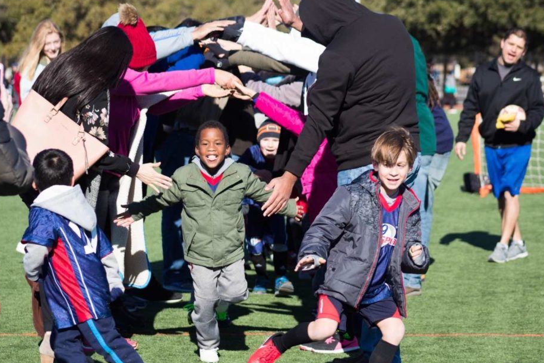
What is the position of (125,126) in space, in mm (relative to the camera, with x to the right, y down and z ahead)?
(-1023, -383, 5890)

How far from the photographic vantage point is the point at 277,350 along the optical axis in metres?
4.61

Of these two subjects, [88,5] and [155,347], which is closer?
[155,347]

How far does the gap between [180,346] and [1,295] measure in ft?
6.99

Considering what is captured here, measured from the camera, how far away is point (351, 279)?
448 centimetres

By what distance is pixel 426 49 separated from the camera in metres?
49.8

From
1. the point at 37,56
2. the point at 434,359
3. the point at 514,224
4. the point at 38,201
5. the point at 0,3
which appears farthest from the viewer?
the point at 0,3

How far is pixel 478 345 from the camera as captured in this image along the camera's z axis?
571cm

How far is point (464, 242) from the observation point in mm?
9595

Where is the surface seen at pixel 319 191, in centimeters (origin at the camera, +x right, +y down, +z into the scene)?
(32, 7, 580)

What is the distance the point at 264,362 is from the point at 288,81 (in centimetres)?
279

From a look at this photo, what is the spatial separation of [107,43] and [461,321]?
3284mm

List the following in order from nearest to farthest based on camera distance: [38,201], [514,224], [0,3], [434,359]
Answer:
[38,201] → [434,359] → [514,224] → [0,3]

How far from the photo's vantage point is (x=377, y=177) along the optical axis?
4653mm

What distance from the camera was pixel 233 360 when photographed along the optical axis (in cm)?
545

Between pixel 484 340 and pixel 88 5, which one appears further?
pixel 88 5

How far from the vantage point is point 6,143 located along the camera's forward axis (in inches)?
136

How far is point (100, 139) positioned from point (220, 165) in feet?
2.59

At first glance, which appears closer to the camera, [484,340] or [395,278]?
[395,278]

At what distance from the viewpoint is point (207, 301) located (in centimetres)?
545

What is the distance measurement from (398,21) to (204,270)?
2008mm

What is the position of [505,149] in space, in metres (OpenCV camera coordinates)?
(2.36, -0.32, 8.55)

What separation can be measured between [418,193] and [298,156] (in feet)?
8.04
